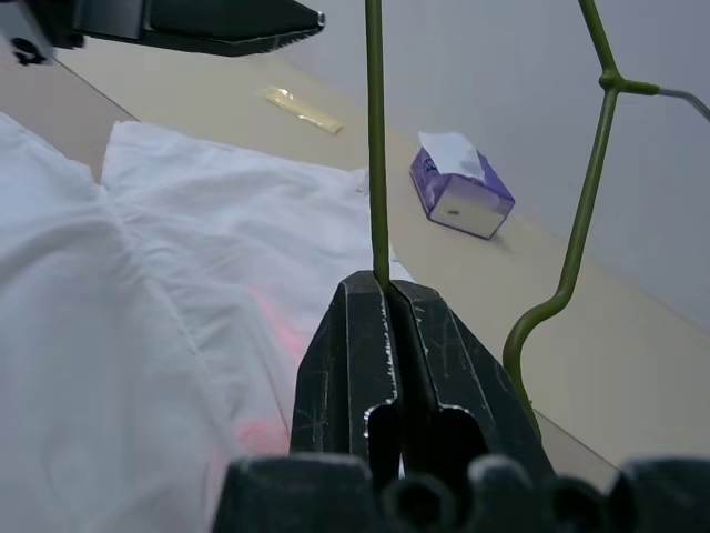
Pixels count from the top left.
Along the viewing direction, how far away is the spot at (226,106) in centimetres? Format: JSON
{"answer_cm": 51.2}
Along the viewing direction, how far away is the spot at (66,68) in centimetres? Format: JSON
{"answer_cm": 42.9}
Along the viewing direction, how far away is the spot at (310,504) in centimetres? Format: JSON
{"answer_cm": 4.3}
